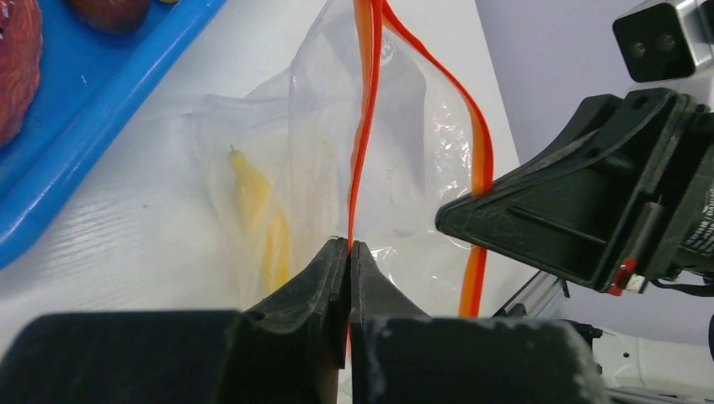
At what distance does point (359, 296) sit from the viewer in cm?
8.6

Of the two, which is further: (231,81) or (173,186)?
(231,81)

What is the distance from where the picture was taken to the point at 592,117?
197 mm

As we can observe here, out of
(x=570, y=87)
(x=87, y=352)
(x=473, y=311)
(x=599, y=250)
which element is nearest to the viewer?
(x=87, y=352)

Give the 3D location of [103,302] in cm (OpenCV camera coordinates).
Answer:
(-18.8, 7.0, 26.3)

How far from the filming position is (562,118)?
0.703 m

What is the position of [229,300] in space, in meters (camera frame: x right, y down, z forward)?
(-0.117, 0.084, 0.322)

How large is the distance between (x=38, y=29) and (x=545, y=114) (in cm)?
75.8

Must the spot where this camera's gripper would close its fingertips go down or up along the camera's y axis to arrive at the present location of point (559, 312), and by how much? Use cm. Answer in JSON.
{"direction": "down", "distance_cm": 20.9}

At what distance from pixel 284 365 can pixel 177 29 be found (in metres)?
0.217

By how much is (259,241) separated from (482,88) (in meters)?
0.541

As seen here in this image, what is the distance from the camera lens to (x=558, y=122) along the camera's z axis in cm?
71.1

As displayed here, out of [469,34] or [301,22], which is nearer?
[301,22]

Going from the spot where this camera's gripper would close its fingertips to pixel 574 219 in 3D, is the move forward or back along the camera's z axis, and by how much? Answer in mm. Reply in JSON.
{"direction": "forward", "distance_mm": 31}

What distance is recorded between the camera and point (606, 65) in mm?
642

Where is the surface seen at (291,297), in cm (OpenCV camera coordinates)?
(-1.7, 2.2, 8.6)

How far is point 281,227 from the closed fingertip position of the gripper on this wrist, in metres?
0.231

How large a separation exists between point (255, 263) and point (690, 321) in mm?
807

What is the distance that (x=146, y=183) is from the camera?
294 mm

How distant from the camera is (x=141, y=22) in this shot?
278 millimetres

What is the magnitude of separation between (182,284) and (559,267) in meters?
0.276

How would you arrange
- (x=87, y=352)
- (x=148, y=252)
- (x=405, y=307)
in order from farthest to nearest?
(x=148, y=252) → (x=405, y=307) → (x=87, y=352)

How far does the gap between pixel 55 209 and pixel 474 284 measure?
0.211 metres

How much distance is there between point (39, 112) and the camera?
0.253 meters

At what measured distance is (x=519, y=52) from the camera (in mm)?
729

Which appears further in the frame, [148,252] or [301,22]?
[301,22]

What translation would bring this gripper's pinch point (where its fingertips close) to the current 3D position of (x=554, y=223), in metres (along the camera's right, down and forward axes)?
(0.100, -0.008, 0.030)
